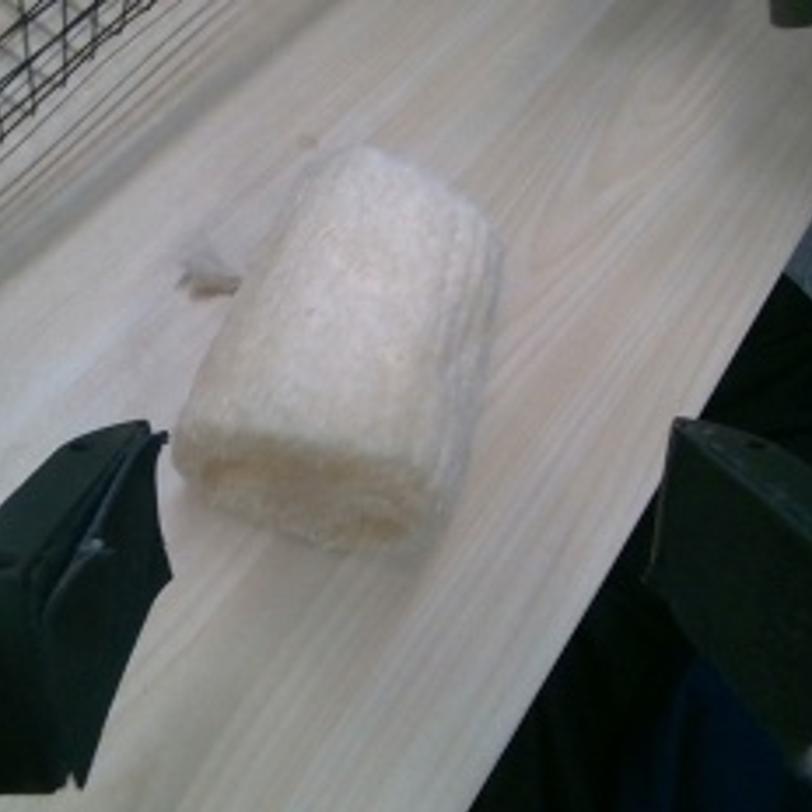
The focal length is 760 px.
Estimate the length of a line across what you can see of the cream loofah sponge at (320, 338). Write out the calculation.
Actual size ~ 5.9 cm
Endpoints: (232, 301), (478, 404)
Size in the image = sqrt((478 - 232)**2 + (404 - 301)**2) = 267 px
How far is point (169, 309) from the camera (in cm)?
21.3
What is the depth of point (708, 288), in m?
0.259
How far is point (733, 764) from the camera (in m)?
0.240
